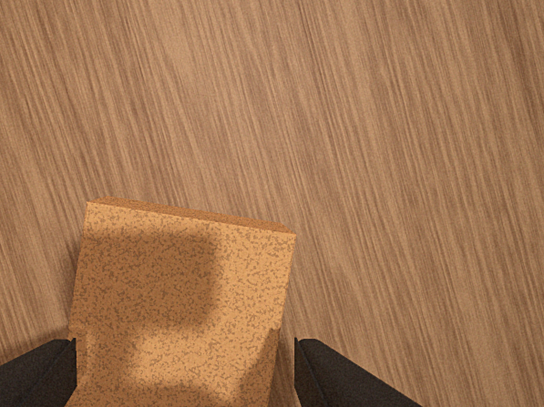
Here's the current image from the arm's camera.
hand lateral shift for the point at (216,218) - 1 cm right
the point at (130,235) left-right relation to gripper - Left
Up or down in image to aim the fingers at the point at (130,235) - Up
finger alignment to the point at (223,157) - 1 cm right and 7 cm up
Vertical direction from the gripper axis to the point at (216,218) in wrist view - Up
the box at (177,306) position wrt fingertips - 0 cm left, 1 cm up and 3 cm forward
